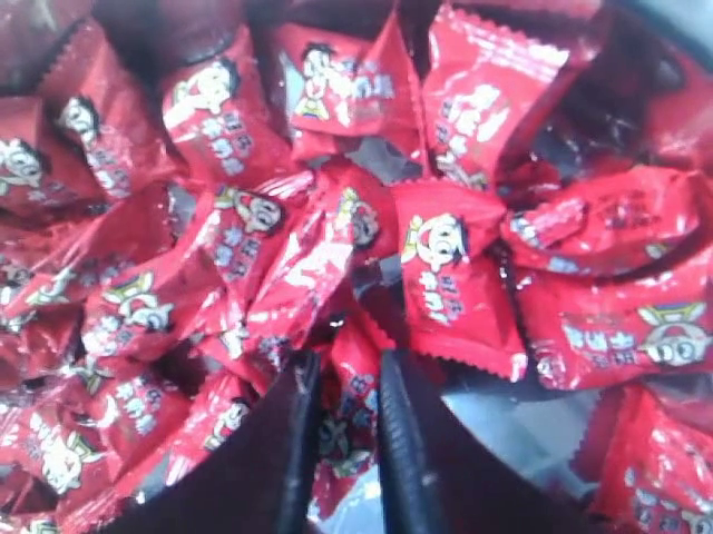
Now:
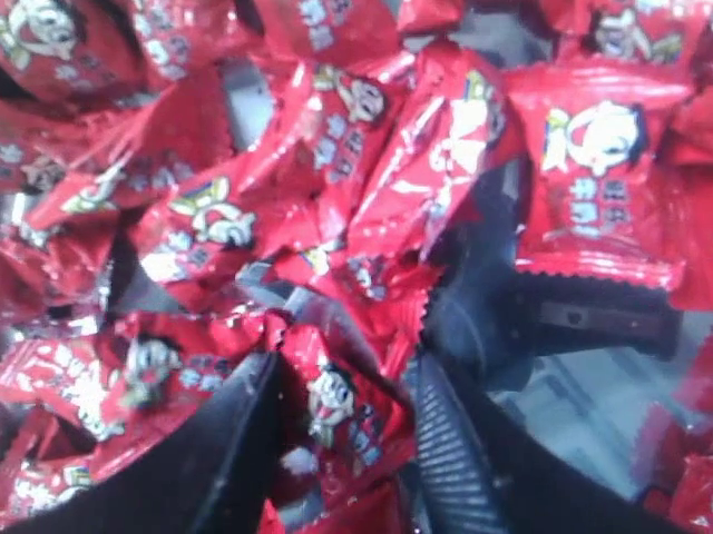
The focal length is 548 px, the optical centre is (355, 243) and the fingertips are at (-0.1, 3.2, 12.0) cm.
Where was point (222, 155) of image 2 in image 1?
[162, 254]
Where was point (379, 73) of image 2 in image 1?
[283, 191]
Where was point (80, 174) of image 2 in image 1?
[45, 273]
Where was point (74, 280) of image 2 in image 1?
[41, 360]
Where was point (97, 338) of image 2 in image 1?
[59, 405]
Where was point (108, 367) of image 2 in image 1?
[67, 429]
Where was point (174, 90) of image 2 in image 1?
[119, 207]
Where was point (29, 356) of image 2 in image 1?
[12, 423]
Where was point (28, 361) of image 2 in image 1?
[11, 427]
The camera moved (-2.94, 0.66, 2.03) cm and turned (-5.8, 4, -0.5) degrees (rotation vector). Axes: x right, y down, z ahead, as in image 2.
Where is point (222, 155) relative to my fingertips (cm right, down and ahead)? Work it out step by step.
Same point in image 1: (162, 254)
Lens distortion: small
Corrected for the turn = (162, 254) rotated by (5.8, -4, 0.5) degrees = (117, 196)
Shift in x = 117 - 222 = -105 px
Pixels from centre = 117 - 355 = -238 px
Depth = (focal length × move right - pixels from centre × move ahead) / shift = (548 × (-2.94) - (-238) × 2.03) / (-105) = (-1611.12 - (-483.14)) / (-105) = -1127.98 / (-105) = 10.7 cm
Right of the camera = (x - centre x) × depth / focal length = (222 - 355) × 10.7 / 548 = -2.6 cm
Down from the camera = (y - centre y) × depth / focal length = (155 - 243) × 10.7 / 548 = -1.7 cm
From the fingertips = (right, down, depth) - fingertips = (-2.6, -1.7, 10.7) - (-0.1, 3.2, 12.0) = (-2.5, -4.9, -1.3) cm
Between the fingers? no
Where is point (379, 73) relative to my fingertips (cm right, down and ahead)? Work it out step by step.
Same point in image 1: (283, 191)
Lens distortion: small
Corrected for the turn = (283, 191) rotated by (5.8, -4, 0.5) degrees = (243, 132)
Shift in x = 243 - 379 = -136 px
Pixels from centre = 243 - 355 = -112 px
Depth = (focal length × move right - pixels from centre × move ahead) / shift = (548 × (-2.94) - (-112) × 2.03) / (-136) = (-1611.12 - (-227.36)) / (-136) = -1383.76 / (-136) = 10.2 cm
Right of the camera = (x - centre x) × depth / focal length = (379 - 355) × 10.2 / 548 = 0.4 cm
Down from the camera = (y - centre y) × depth / focal length = (73 - 243) × 10.2 / 548 = -3.2 cm
From the fingertips = (right, down, depth) - fingertips = (0.4, -3.2, 10.2) - (-0.1, 3.2, 12.0) = (0.5, -6.4, -1.8) cm
Between the fingers? no
